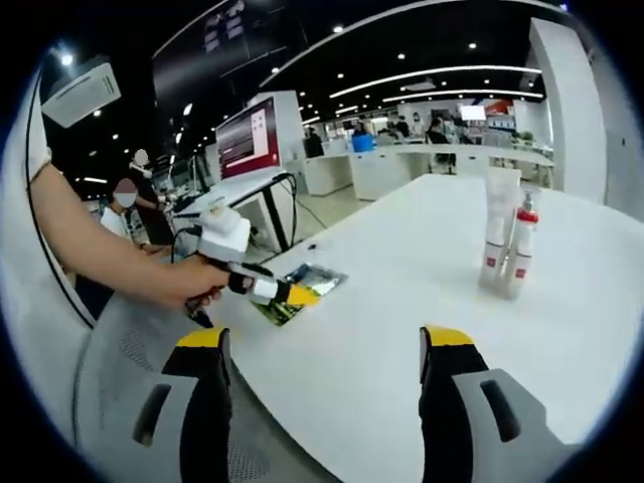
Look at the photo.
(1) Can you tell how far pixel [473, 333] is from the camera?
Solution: around 8.6 inches
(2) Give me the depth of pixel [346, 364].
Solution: around 9.3 inches
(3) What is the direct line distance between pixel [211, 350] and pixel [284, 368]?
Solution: around 8.0 inches
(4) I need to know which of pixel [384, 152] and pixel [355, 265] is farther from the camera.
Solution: pixel [384, 152]
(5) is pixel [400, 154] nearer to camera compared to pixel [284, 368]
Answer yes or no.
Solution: no
